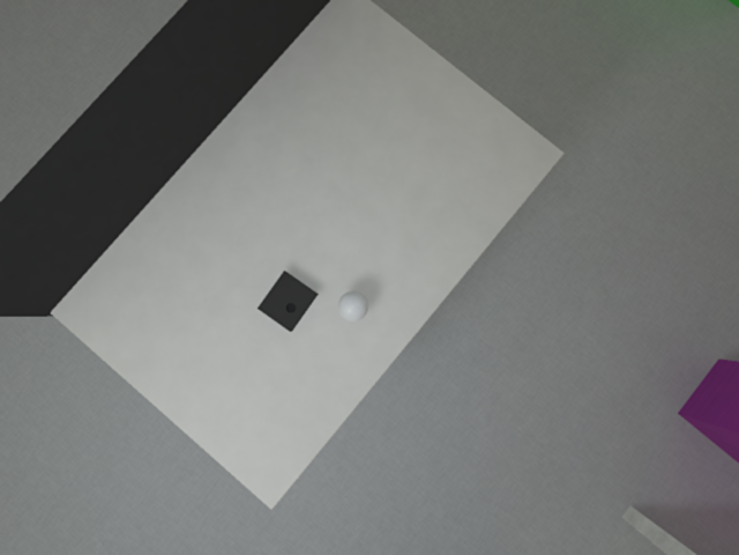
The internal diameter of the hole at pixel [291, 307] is 0.9 in.
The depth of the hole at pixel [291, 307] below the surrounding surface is 0.6 in.
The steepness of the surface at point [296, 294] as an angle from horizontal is 0 deg.
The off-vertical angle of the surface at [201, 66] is 0 deg.
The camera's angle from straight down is 5 deg.
